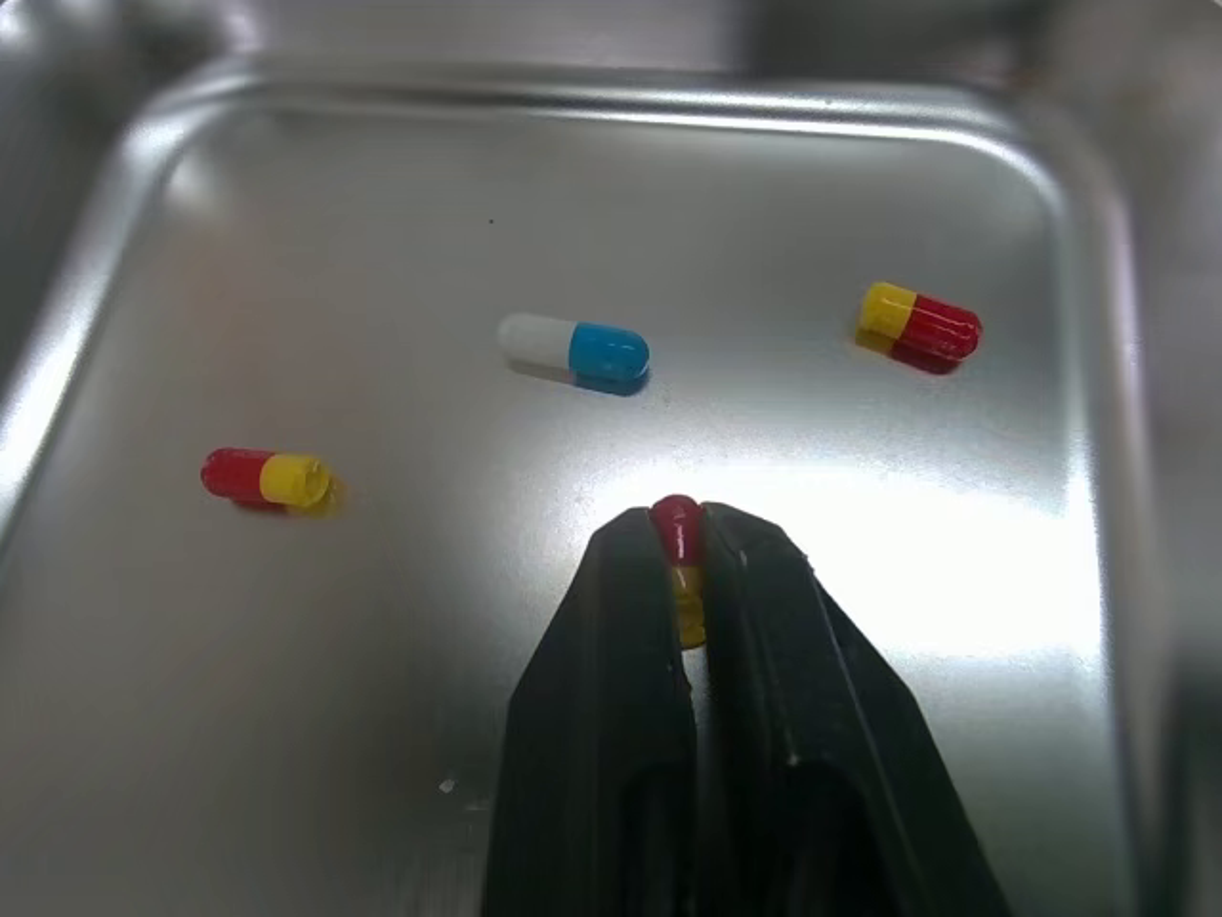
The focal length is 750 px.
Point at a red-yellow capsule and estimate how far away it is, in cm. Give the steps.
Pixel: (674, 518)
Edges: (672, 495), (704, 633)
Size in pixels = √((704 − 672)² + (633 − 495)²) = 142 px
Actual size ≈ 2.0 cm
Depth = focal length × actual size / size in pixels = 750 × 2.0 / 142 = 10.6 cm
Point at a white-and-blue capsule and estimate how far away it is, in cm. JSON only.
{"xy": [573, 348], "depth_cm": 11.3}
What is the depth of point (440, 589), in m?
0.110
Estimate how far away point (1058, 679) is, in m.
0.095
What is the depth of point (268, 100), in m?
0.144
